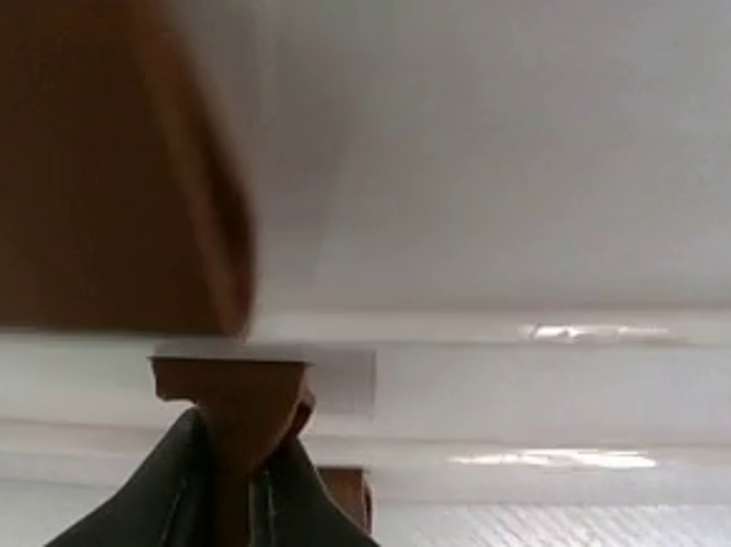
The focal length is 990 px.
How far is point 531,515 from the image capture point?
24.2 cm

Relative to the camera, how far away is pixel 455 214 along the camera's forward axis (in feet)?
0.31

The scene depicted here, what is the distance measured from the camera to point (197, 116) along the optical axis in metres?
0.08

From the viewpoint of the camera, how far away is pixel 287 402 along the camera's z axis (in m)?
0.13

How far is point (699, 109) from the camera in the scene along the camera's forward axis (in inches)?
3.11

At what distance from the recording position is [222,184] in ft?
0.29

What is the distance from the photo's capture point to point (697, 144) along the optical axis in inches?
3.29

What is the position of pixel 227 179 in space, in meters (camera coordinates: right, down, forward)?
(-0.012, -0.008, 0.088)

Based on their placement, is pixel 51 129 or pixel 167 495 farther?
pixel 167 495

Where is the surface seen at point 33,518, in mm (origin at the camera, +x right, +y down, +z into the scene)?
(-87, 64, 247)

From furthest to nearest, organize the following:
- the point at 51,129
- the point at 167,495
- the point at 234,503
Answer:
the point at 234,503
the point at 167,495
the point at 51,129

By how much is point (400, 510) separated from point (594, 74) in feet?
0.60

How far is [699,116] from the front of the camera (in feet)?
0.26

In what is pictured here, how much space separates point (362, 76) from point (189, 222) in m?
0.02

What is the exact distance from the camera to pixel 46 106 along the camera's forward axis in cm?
7.5

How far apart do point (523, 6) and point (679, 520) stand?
0.20 metres

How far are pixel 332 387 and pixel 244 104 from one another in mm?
71

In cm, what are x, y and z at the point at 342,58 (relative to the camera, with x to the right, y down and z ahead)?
(-0.2, -1.6, 7.5)

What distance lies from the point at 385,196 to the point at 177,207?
20 millimetres

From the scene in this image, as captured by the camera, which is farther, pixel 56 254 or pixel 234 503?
pixel 234 503

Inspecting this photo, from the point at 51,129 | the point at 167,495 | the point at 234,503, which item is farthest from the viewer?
the point at 234,503
